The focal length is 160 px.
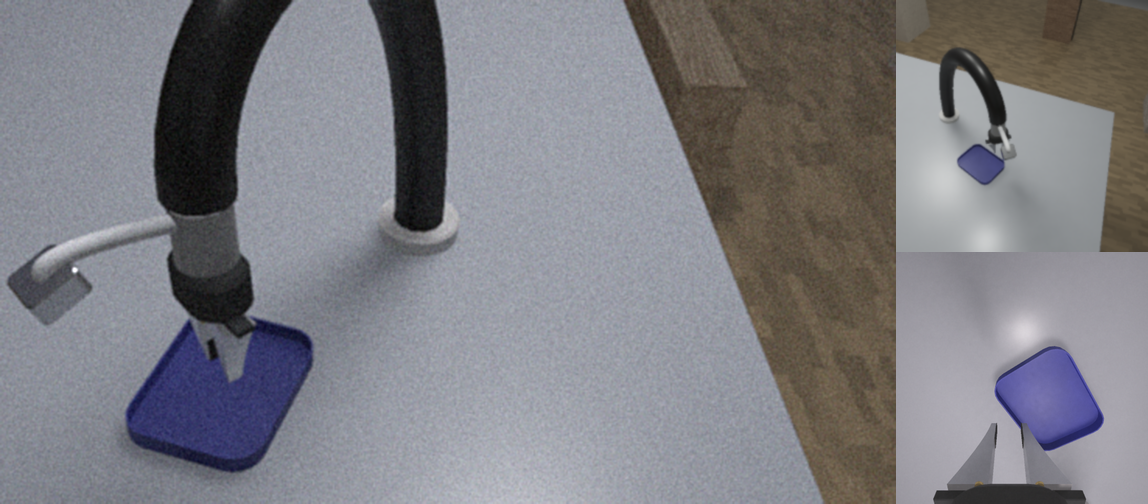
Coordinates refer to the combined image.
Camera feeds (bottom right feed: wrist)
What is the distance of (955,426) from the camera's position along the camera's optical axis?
0.971 feet

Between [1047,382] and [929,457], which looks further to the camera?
[929,457]

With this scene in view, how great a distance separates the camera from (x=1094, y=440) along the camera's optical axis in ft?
1.039

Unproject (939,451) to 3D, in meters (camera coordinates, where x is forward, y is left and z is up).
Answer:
(0.320, 0.169, -0.152)

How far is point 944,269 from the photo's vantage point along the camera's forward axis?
19.9 centimetres

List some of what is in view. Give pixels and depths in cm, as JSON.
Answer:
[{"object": "tray", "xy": [1050, 398], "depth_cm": 27.5}]

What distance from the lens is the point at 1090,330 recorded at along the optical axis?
0.778 feet

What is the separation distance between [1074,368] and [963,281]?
0.643ft

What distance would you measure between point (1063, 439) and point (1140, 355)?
0.598 feet

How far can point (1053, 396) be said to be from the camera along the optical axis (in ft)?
0.897

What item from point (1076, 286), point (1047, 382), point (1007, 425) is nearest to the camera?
point (1076, 286)

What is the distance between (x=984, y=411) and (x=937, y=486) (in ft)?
0.799

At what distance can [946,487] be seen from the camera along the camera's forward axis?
1.192 ft

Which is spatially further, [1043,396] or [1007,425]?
[1007,425]

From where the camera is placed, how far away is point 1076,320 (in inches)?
9.09

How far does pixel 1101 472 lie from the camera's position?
0.351 metres

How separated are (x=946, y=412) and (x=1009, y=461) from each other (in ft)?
0.540

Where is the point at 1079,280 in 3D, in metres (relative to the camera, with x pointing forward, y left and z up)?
(0.212, -0.072, 0.123)
